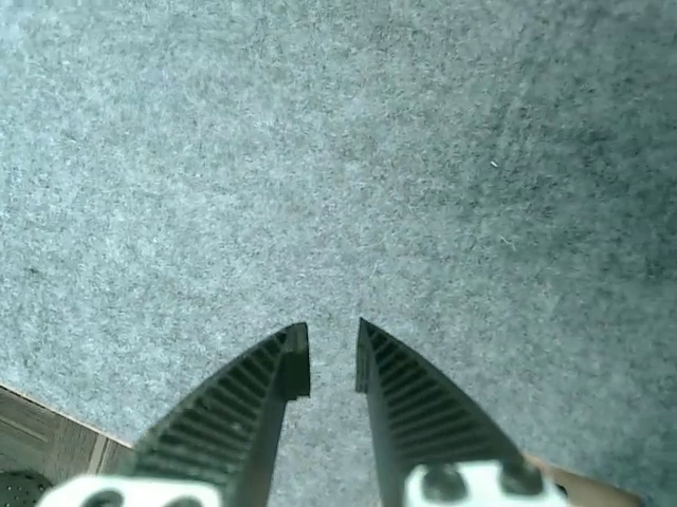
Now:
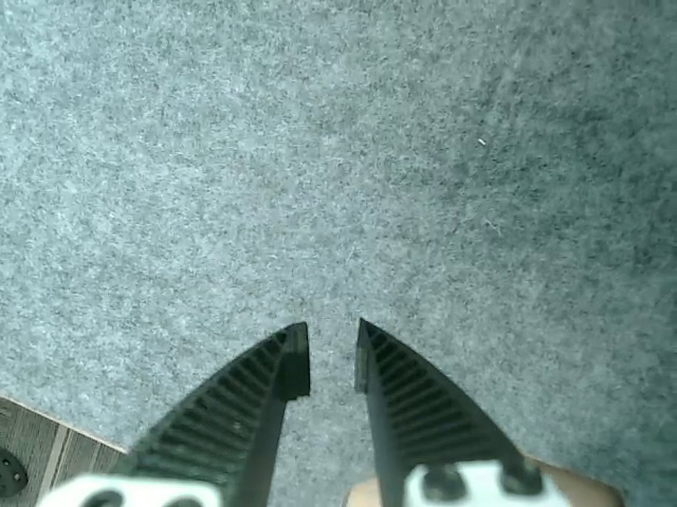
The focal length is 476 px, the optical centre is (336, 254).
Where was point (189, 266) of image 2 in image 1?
[225, 285]
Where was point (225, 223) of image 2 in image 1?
[258, 245]
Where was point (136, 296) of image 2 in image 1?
[177, 314]
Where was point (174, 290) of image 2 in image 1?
[210, 308]
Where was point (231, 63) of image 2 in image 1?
[261, 100]
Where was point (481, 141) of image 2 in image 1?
[494, 163]
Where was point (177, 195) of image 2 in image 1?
[213, 221]
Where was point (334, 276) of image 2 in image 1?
[359, 292]
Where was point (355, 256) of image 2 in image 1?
[378, 273]
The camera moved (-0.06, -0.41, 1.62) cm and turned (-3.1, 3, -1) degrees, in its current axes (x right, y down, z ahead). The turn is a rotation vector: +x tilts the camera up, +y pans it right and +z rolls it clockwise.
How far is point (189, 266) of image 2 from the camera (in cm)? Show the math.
Match in image 1: (225, 285)
Lens distortion: small
Corrected for the turn = (225, 285) rotated by (3.1, -3, 1) degrees = (198, 257)
Parallax in x = 198 - 189 = 9 px, too small to triangulate
Estimated depth ~ 23.8 cm
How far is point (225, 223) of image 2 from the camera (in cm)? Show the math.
Match in image 1: (258, 245)
Lens distortion: small
Corrected for the turn = (258, 245) rotated by (3.1, -3, 1) degrees = (232, 217)
Parallax in x = 232 - 225 = 7 px, too small to triangulate
Estimated depth ~ 23.1 cm
